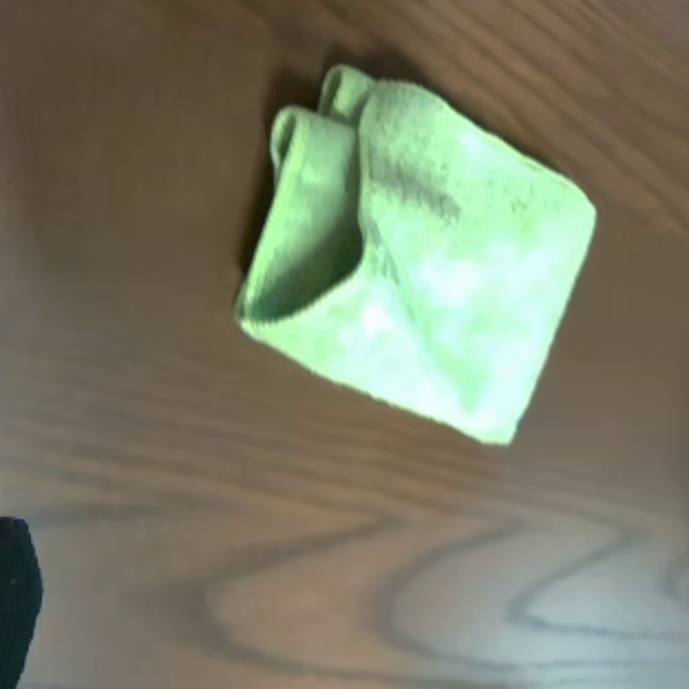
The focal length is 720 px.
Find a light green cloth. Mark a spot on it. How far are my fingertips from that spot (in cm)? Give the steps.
Where the fingertips would meet: at (345, 548), depth ≈ 9.5 cm
Light green cloth: at (427, 230), depth ≈ 26.5 cm
Forward = object depth - fingertip depth = 26.5 - 9.5 = 17.0 cm
Right of the fingertips ≈ 2.8 cm
Down from the fingertips ≈ -5.7 cm
Distance = √(forward² + right² + down²) = √(17.0² + 2.8² + (-5.7)²) = 18.1 cm
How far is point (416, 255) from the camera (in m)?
0.263
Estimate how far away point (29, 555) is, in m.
0.094
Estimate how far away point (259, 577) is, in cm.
29.7
